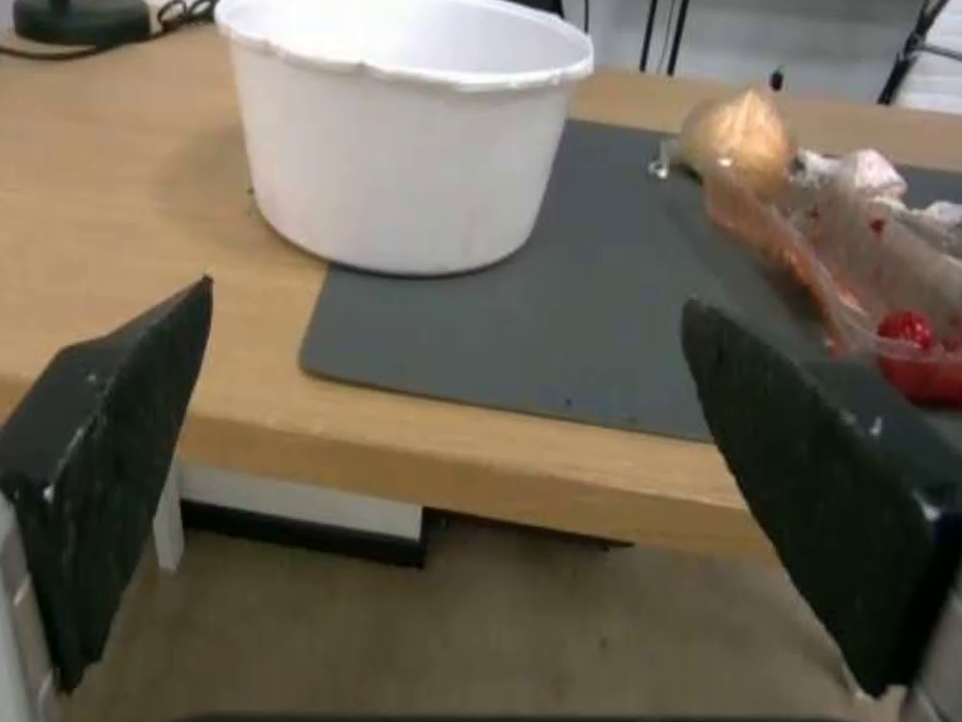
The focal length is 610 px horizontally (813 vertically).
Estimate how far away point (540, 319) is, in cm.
33.3
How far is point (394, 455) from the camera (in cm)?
26.8
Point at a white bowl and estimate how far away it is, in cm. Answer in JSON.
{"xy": [404, 105], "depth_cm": 30.4}
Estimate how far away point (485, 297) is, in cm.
34.4
